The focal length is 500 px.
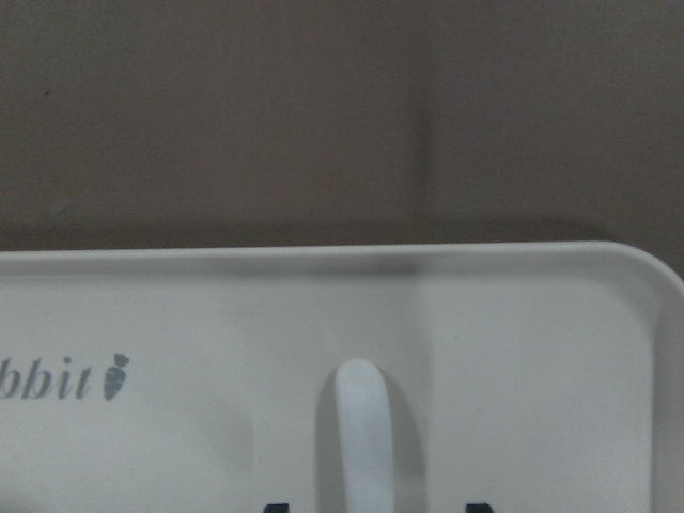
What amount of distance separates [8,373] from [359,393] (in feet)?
0.411

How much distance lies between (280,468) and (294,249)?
77 mm

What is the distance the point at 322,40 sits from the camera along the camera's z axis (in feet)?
0.553

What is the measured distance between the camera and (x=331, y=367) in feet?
0.564

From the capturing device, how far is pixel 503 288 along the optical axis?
0.554 feet

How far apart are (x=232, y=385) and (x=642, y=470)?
0.471 ft

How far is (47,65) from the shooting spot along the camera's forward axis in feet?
0.567

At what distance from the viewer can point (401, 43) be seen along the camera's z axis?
168 mm

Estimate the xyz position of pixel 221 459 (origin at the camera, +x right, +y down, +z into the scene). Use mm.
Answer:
(-42, 70, 175)

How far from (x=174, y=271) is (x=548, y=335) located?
13.0 centimetres

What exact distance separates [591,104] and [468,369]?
9.8cm

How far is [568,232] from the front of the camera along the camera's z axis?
168mm

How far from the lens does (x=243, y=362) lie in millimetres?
173

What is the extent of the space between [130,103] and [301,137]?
0.061 m

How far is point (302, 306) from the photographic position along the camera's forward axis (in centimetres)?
17.2

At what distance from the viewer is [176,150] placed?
17.2cm

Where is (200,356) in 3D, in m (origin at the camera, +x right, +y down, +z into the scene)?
(-0.050, 0.034, 0.174)

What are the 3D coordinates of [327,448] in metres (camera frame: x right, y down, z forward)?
(-0.005, 0.066, 0.173)
